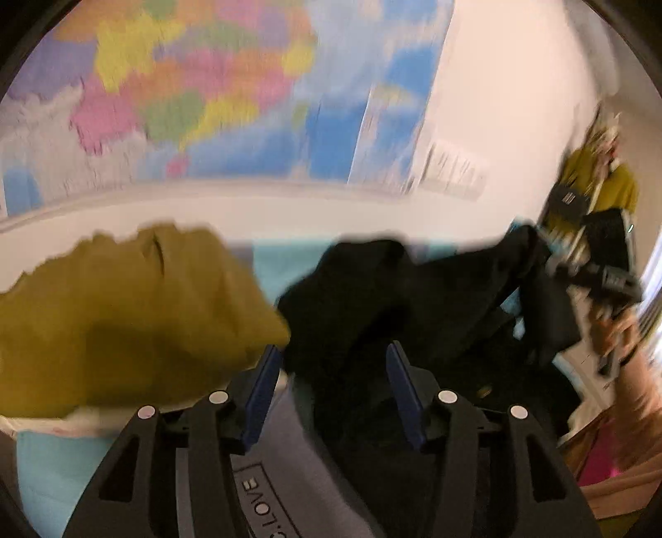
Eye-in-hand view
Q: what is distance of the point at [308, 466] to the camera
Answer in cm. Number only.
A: 20.4
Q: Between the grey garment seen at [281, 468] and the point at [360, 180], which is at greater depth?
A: point at [360, 180]
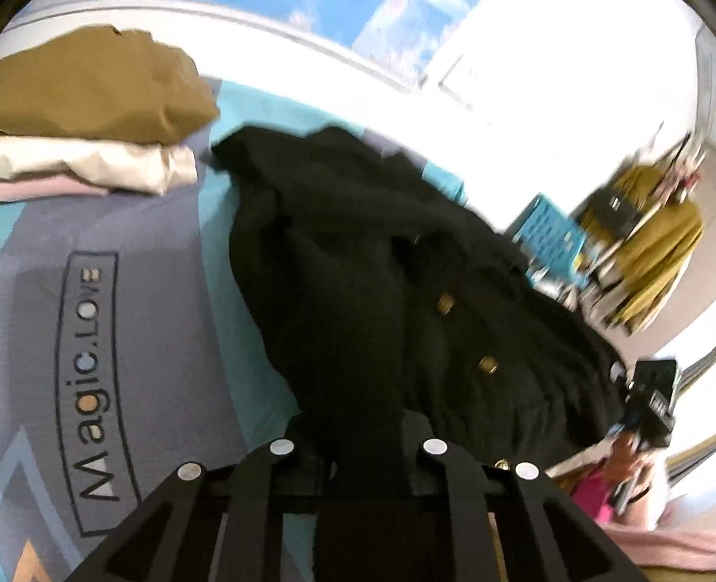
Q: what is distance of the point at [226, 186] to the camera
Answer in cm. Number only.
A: 26.5
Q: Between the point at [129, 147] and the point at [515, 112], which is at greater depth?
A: point at [515, 112]
